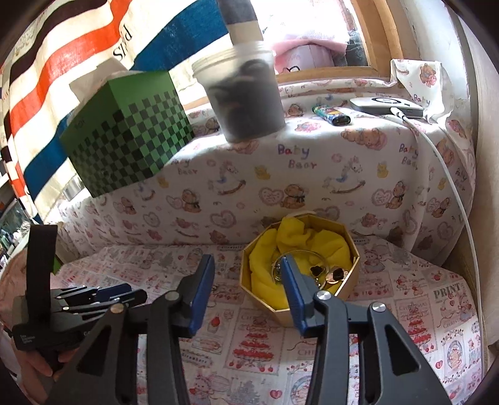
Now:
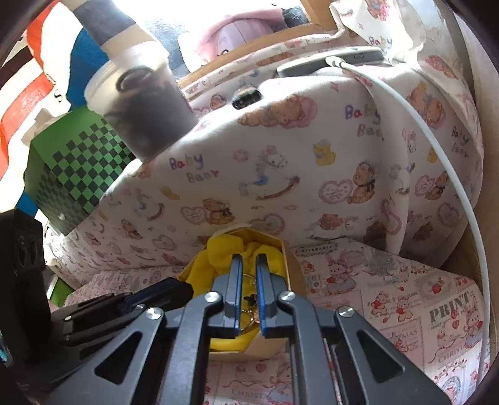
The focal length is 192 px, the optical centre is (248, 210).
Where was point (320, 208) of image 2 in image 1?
[367, 208]
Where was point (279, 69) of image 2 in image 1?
[356, 103]
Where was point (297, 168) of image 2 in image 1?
[366, 175]
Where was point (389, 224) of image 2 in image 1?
[408, 227]
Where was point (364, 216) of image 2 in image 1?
[391, 220]
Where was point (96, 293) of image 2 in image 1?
[108, 265]
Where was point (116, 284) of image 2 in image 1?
[139, 258]
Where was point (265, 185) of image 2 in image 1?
[343, 182]
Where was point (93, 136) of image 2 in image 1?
[165, 103]
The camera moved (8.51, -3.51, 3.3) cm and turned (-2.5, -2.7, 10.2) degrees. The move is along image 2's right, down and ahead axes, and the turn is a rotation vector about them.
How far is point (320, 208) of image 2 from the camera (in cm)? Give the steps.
Same point in image 1: (367, 208)
Lens distortion: too large to triangulate
Depth by eye ≈ 15.2 cm
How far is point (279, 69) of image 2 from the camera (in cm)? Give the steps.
Same point in image 1: (356, 103)
Lens distortion: too large to triangulate
Depth by eye ≈ 12.6 cm
